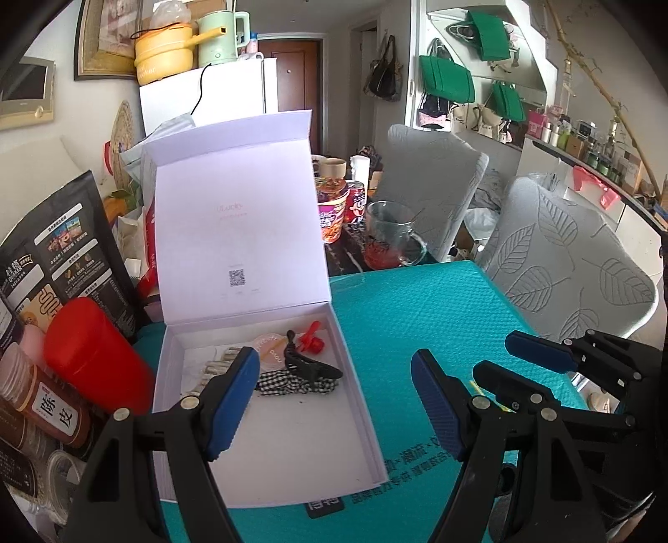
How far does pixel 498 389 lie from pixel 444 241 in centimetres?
66.1

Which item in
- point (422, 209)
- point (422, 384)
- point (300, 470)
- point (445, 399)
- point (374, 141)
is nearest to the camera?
point (445, 399)

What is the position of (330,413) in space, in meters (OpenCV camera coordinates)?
(-0.002, 0.146, 0.259)

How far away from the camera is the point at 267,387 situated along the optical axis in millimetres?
262

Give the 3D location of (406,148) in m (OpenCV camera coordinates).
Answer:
(0.258, -0.471, 0.785)

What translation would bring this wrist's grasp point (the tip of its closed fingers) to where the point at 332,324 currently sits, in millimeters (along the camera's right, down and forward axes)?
(0, 16, 176)

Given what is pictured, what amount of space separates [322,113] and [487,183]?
2.593 m

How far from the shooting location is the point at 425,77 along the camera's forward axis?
1.212 metres

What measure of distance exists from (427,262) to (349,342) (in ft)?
0.825

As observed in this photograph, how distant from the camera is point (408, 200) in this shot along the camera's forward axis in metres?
0.797

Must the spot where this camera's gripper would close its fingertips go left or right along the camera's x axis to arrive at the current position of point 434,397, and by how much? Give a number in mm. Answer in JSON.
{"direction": "right", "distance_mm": 38}

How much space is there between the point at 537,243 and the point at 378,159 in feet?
6.852

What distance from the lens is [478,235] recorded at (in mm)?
1486

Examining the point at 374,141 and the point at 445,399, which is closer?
the point at 445,399

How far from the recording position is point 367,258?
455mm

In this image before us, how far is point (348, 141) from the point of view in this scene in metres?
2.856

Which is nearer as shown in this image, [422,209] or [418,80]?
[422,209]

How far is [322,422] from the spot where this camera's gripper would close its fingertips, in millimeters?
170

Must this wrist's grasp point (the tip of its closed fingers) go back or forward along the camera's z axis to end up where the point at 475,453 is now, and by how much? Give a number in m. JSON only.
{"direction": "back", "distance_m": 0.082}

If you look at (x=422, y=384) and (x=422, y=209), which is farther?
(x=422, y=209)

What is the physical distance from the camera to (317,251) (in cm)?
30.9

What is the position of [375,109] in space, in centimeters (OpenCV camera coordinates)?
(40.4, -163.6, 200.1)

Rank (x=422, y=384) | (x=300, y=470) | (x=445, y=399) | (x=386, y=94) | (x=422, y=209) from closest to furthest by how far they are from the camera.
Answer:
1. (x=445, y=399)
2. (x=422, y=384)
3. (x=300, y=470)
4. (x=422, y=209)
5. (x=386, y=94)

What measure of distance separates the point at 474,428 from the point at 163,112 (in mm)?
1026

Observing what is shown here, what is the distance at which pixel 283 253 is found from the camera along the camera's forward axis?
30.1 cm

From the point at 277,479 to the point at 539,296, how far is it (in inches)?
21.96

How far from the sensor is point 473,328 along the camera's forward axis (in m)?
0.339
